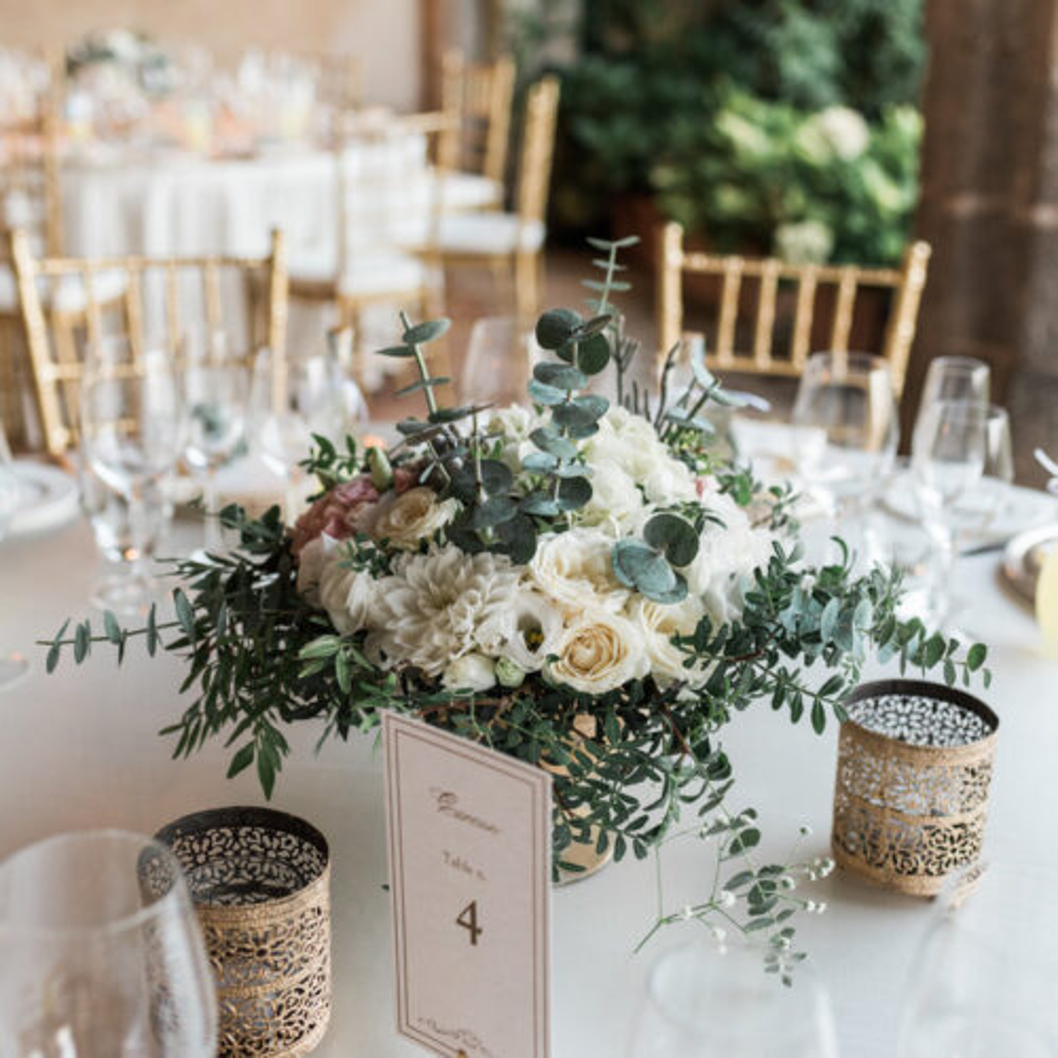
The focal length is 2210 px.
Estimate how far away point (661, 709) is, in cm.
138.0
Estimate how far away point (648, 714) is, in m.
1.393
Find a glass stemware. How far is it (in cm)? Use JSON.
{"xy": [130, 447], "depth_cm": 180.7}
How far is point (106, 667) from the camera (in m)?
1.674
